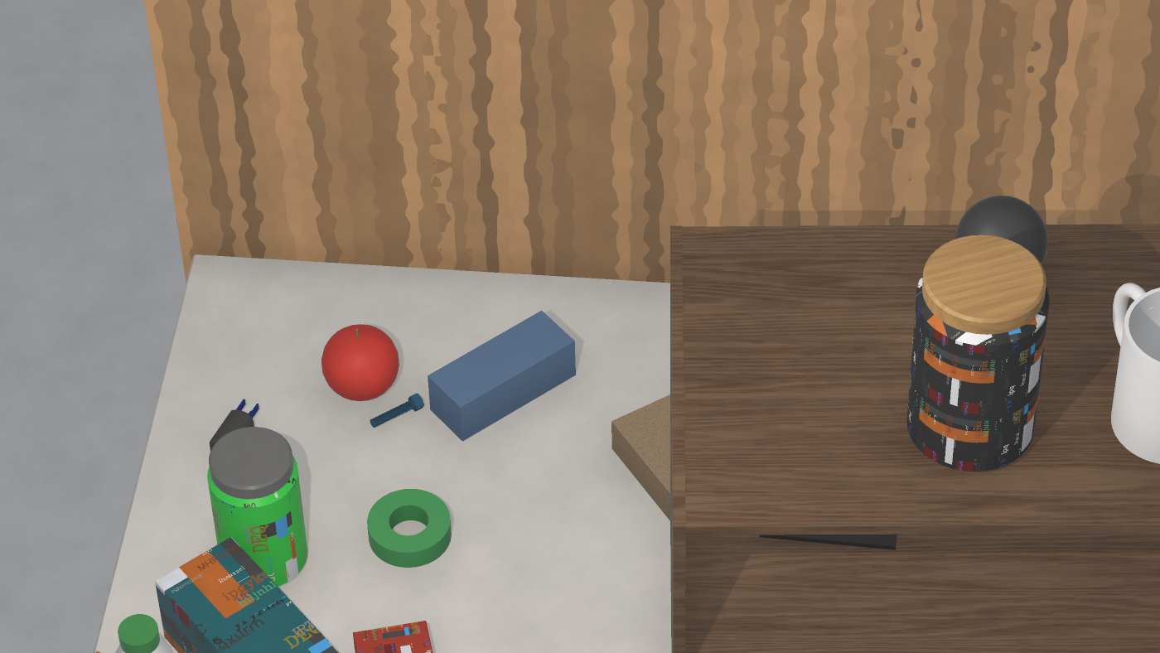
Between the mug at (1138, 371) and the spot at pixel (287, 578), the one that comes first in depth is the mug at (1138, 371).
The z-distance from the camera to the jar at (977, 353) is 2.26 meters.
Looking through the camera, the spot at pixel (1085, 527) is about 2.32 meters away.
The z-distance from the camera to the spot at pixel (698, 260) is 2.50 meters.
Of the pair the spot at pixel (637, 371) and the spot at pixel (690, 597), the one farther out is the spot at pixel (637, 371).
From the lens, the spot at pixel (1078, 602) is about 2.48 meters away.
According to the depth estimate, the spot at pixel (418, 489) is 2.77 meters from the camera.
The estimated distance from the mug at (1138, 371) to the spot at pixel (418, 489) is 0.70 meters.
